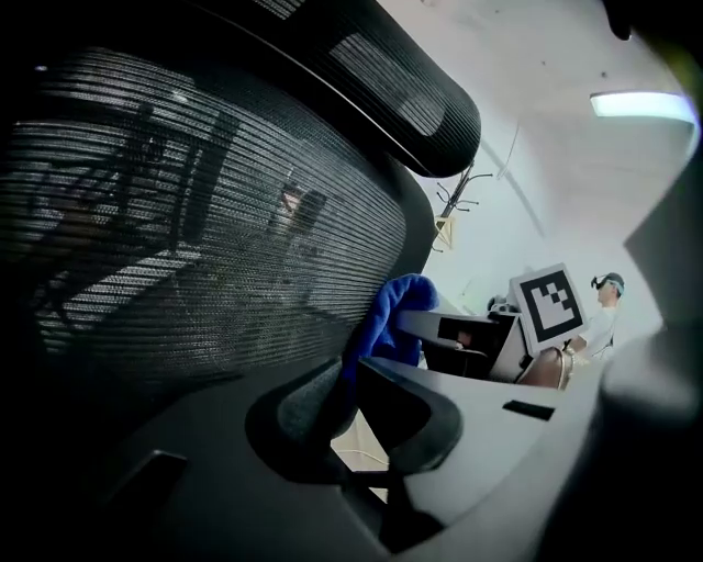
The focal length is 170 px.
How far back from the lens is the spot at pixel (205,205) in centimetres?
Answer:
7
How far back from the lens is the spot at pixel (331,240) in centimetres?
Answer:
15
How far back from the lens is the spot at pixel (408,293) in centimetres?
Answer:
18
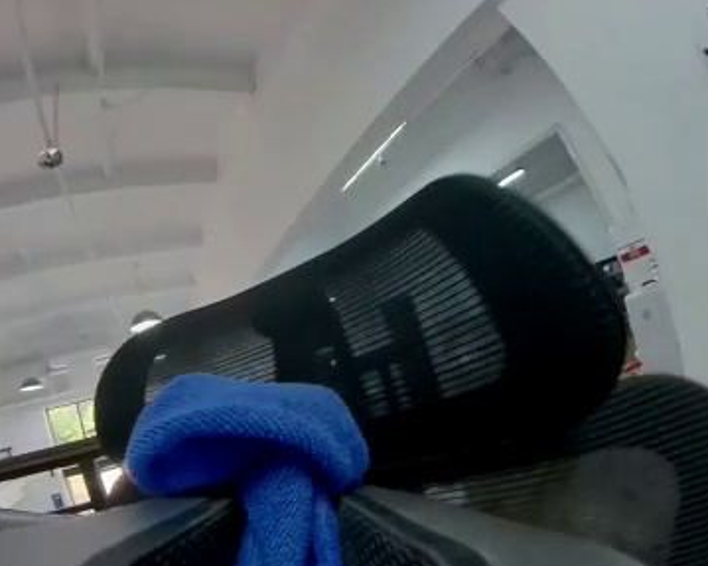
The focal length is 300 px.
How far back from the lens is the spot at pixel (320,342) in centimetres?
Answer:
20
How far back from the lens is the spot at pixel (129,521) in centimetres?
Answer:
4
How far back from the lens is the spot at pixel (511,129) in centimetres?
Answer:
273
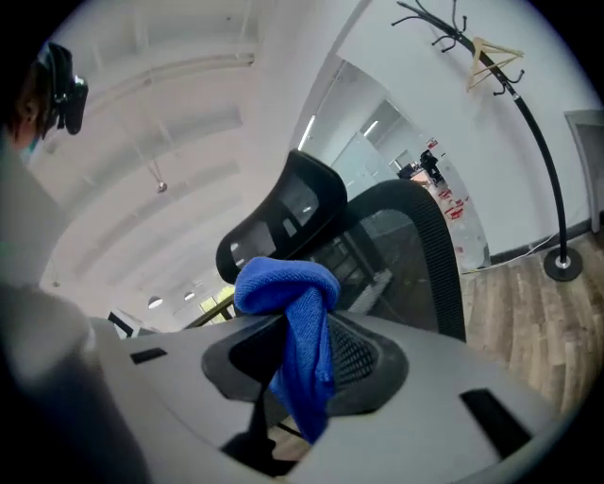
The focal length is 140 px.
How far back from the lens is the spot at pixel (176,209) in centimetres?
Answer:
290
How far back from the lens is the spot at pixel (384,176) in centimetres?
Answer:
275
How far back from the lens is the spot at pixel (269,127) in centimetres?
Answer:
172
